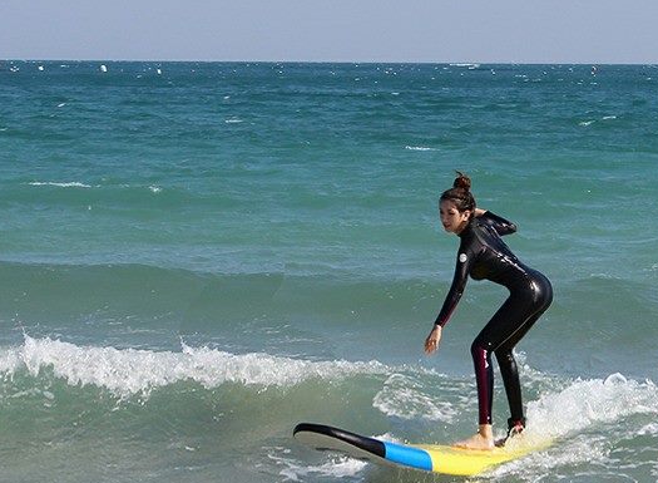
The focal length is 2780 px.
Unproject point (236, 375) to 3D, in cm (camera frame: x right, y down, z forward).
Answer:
(-75, 109, 2266)

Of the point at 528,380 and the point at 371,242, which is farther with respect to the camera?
the point at 371,242

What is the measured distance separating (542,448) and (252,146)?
151 feet

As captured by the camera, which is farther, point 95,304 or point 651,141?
point 651,141

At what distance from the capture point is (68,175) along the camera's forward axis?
5167cm

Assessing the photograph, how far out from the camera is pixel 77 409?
21534 millimetres

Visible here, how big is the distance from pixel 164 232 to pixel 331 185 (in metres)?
10.7

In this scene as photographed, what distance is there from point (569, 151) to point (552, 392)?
41339mm

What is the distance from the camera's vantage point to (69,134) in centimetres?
7233

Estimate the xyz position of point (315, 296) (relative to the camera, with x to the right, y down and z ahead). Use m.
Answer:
(-0.15, 0.58, 29.36)

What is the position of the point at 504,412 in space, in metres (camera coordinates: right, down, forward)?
(1.31, 1.27, 20.76)

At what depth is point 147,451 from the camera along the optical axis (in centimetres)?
1958

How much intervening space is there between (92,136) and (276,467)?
176 feet

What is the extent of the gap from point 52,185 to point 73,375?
2565 centimetres

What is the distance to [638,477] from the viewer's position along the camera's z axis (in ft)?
58.0

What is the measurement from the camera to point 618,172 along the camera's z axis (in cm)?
5260

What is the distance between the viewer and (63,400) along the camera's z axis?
21.8 metres

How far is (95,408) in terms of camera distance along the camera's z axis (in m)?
21.5

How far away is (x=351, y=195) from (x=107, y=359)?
881 inches

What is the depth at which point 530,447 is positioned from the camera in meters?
18.6

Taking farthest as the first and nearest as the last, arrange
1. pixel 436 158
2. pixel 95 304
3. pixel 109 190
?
pixel 436 158 → pixel 109 190 → pixel 95 304

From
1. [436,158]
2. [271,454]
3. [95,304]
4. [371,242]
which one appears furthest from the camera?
[436,158]
